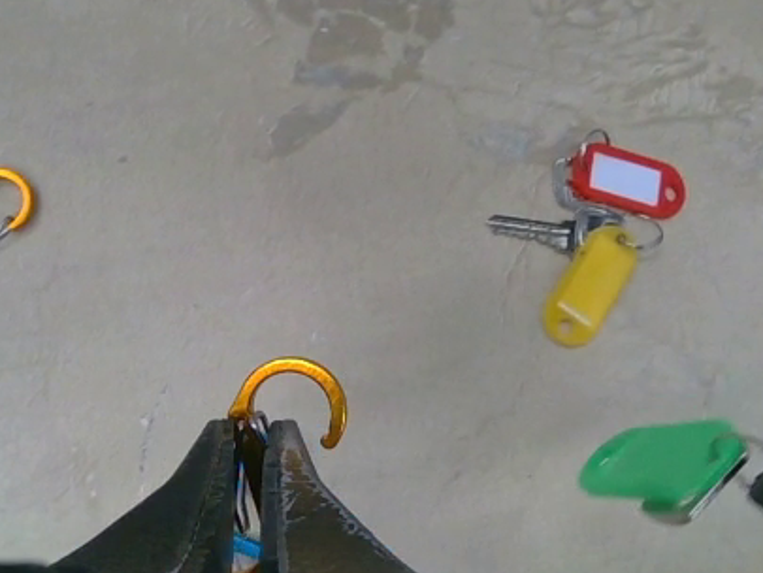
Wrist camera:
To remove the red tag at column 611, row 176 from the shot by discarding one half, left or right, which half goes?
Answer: right
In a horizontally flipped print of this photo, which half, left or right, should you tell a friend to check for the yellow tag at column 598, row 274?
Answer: left
